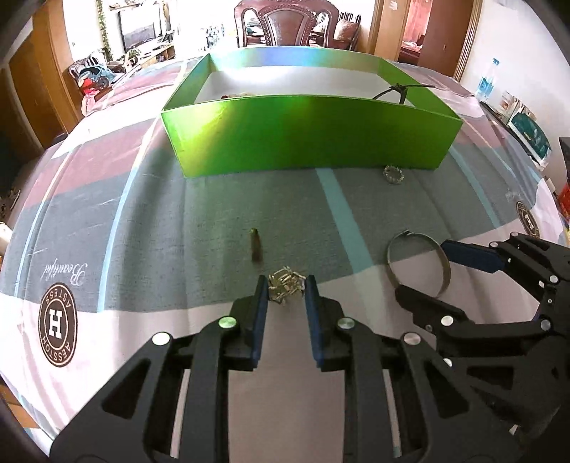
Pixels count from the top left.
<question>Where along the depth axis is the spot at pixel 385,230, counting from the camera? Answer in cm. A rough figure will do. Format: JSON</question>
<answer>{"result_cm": 16}</answer>
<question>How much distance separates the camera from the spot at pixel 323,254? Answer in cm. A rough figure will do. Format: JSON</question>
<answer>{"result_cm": 15}</answer>
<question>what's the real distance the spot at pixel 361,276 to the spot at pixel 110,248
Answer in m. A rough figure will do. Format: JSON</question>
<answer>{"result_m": 0.20}</answer>
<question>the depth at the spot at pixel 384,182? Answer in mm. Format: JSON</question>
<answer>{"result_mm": 192}</answer>
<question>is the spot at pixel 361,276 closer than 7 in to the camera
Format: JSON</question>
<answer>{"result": true}</answer>
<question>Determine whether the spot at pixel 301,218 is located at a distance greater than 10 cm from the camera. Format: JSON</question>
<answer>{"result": true}</answer>
